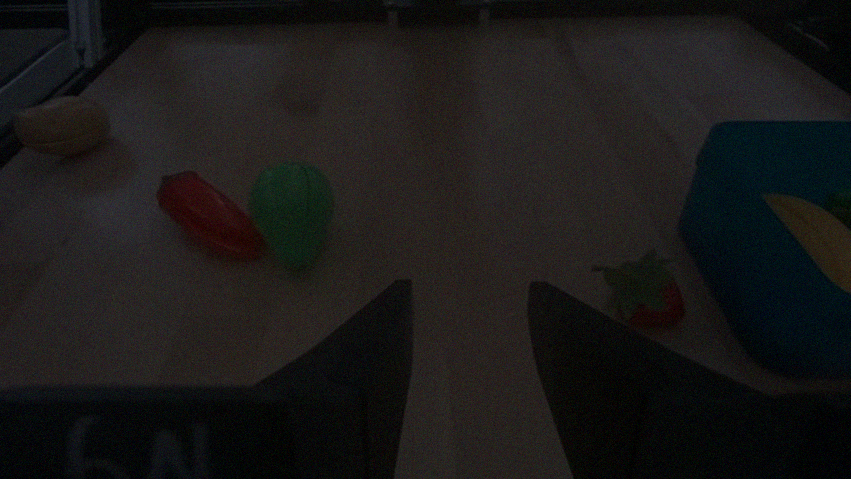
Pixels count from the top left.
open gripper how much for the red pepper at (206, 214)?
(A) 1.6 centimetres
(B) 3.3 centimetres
B
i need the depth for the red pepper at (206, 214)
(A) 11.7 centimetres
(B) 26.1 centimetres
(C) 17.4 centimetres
B
